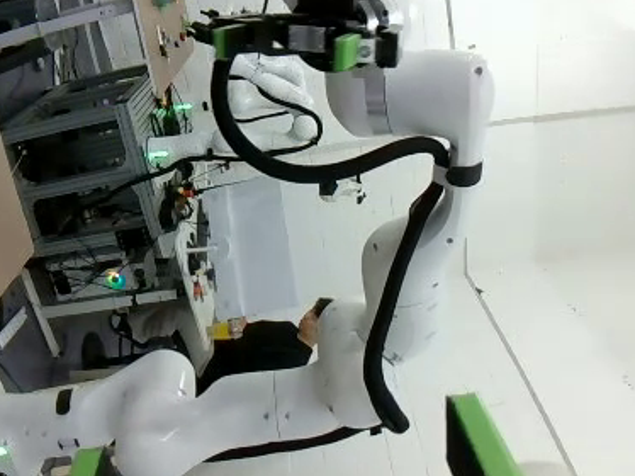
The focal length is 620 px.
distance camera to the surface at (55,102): 256.1 centimeters
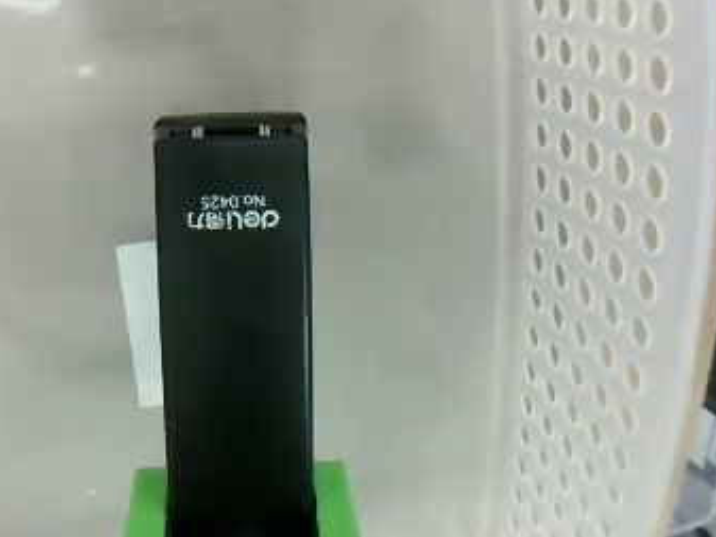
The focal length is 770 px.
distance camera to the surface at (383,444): 23.4 centimeters
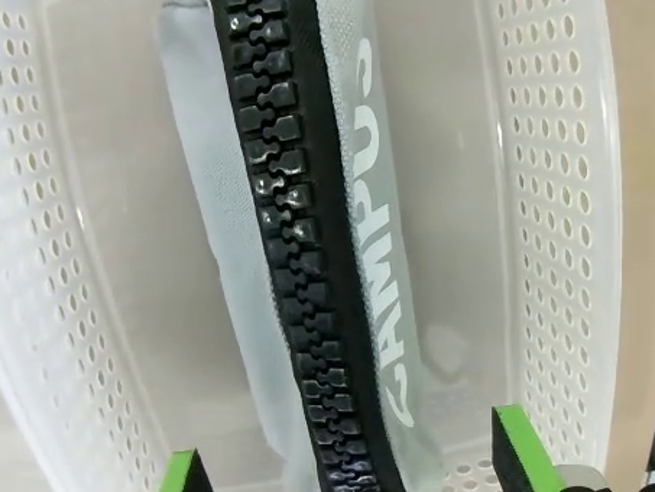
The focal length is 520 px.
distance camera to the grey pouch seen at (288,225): 13.5 centimeters
